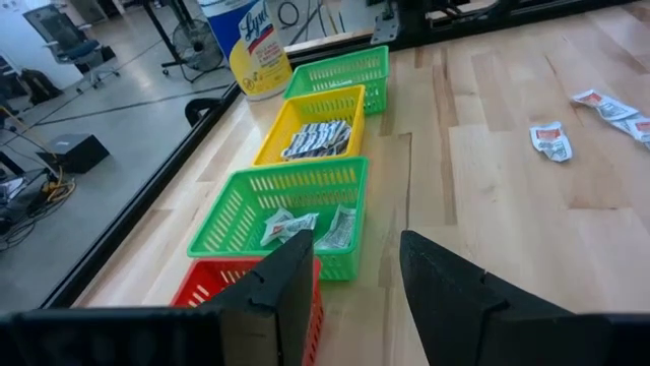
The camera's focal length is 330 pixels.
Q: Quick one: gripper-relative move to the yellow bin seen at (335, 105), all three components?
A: 0.1 cm left; 0.6 cm up; 36.9 cm forward
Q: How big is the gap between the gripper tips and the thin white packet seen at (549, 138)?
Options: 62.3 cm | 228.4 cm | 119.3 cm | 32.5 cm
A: 32.5 cm
